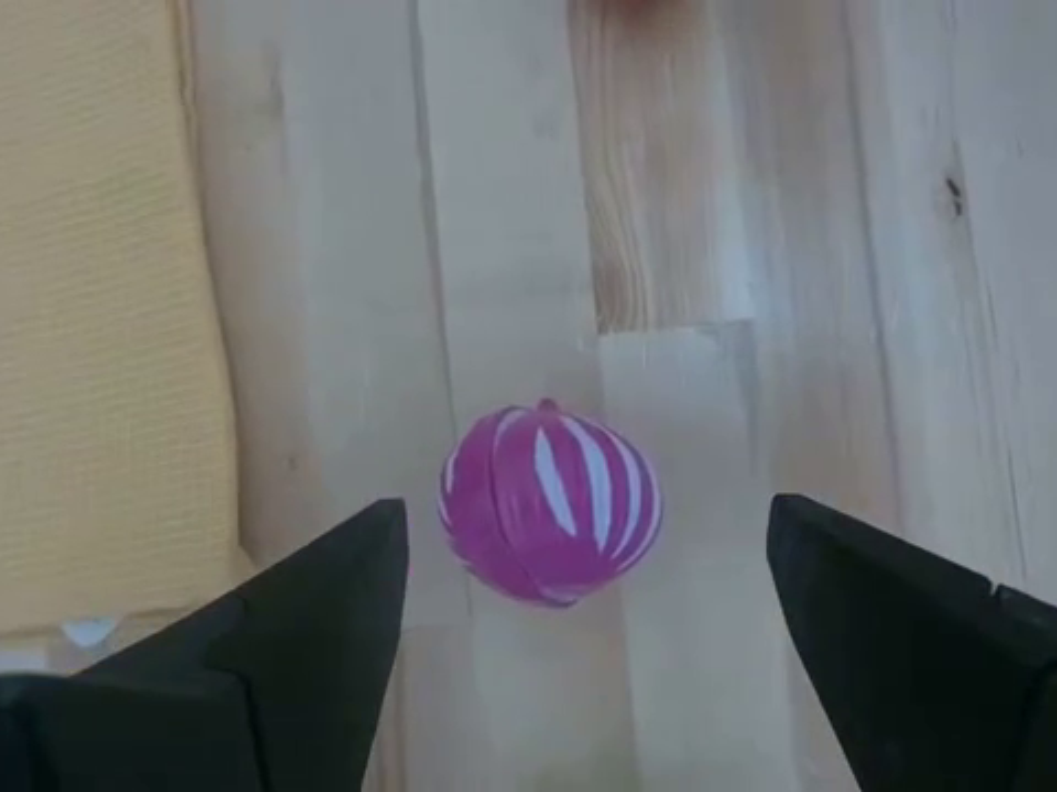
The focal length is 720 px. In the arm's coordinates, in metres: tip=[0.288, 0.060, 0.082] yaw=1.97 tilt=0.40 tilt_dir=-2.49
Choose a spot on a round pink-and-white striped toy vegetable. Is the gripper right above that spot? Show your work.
Round pink-and-white striped toy vegetable: pixel (549, 504)
Going straight down, the gripper lands at: (595, 490)
Offset right in the image ≈ -0.010 m
Offset up in the image ≈ -0.003 m
Image right, in the arm's axes = (cos(yaw), sin(yaw)) = (cos(1.97), sin(1.97)) = (-0.389, 0.921)
Image up, in the arm's axes = (-sin(yaw), cos(yaw)) = (-0.921, -0.389)
Move = offset right × image right + offset up × image up = -0.010 × (-0.389, 0.921) + (-0.003) × (-0.921, -0.389) = (0.007, -0.008) m
Target = tip + move = (0.288, 0.060) + (0.007, -0.008) = (0.295, 0.052) m
Distance to move = √(0.007² + (-0.008)²) = 0.011 m
Lined up (within 0.02 m)? 0.011 < 0.02, so yes
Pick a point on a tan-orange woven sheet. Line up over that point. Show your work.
Tan-orange woven sheet: pixel (14, 309)
Going straight down, the gripper lands at: (595, 490)
Offset right in the image ≈ -0.168 m
Offset up in the image ≈ 0.048 m
Image right, in the arm's axes = (cos(yaw), sin(yaw)) = (cos(1.97), sin(1.97)) = (-0.389, 0.921)
Image up, in the arm's axes = (-sin(yaw), cos(yaw)) = (-0.921, -0.389)
Move = offset right × image right + offset up × image up = -0.168 × (-0.389, 0.921) + 0.048 × (-0.921, -0.389) = (0.021, -0.173) m
Target = tip + move = (0.288, 0.060) + (0.021, -0.173) = (0.309, -0.113) m
Distance to move = √(0.021² + (-0.173)²) = 0.174 m
Lined up before moving (within 0.02 m)? 0.174 ≥ 0.02, so no
